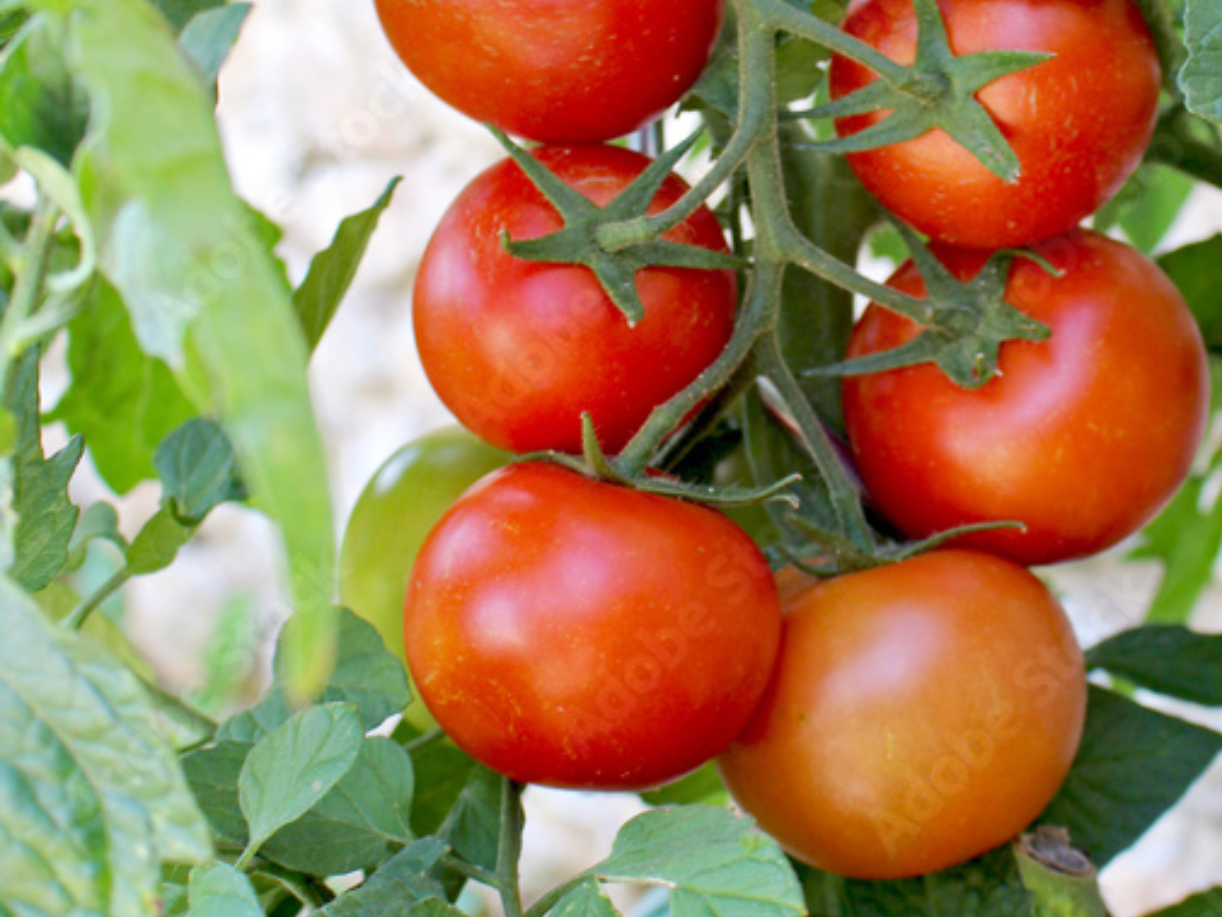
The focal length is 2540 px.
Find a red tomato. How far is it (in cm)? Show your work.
Position in the image: (589, 630)
Edge pixels: (405, 606), (773, 659)
Span in the image = √((773 - 405)² + (659 - 606)²) = 372 px
Physical span ≈ 6.0 cm
Depth = focal length · physical span / span in the image = 2540 · 6.0 / 372 = 41.0 cm
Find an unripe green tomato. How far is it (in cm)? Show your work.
Position in the image: (405, 528)
Edge pixels: (405, 717), (441, 427)
Span in the image = √((441 - 405)² + (717 - 427)²) = 292 px
Physical span ≈ 5.8 cm
Depth = focal length · physical span / span in the image = 2540 · 5.8 / 292 = 50.5 cm
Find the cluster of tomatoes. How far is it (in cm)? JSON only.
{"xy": [940, 453], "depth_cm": 44.2}
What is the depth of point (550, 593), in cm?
40.4
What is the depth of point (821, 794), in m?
0.427
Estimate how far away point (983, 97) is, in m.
0.418
